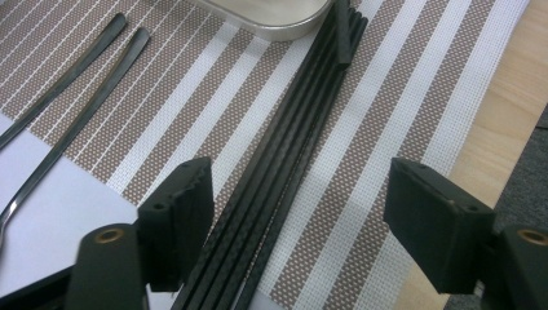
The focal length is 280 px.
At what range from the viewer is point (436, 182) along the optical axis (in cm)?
7.7

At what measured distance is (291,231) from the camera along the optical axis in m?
0.135

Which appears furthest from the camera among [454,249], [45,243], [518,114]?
[518,114]

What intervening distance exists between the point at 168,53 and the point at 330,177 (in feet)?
0.399

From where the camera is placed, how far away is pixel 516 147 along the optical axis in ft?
0.513

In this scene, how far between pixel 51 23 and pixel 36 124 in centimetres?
7.4

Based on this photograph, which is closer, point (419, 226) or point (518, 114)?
point (419, 226)

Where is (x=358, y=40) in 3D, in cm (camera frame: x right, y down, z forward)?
(4.9, -6.6, 16.1)

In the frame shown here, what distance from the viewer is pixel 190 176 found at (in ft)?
0.271

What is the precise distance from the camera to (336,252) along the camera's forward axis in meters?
0.131

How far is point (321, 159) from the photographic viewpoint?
0.474 ft

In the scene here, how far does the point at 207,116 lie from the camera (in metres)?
0.156

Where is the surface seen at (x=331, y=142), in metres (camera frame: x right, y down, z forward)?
(0.030, -0.006, 0.147)

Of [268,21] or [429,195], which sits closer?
[429,195]

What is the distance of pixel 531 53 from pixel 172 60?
22.1cm

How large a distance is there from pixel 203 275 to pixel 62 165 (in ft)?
0.333

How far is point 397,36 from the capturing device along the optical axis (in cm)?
16.3
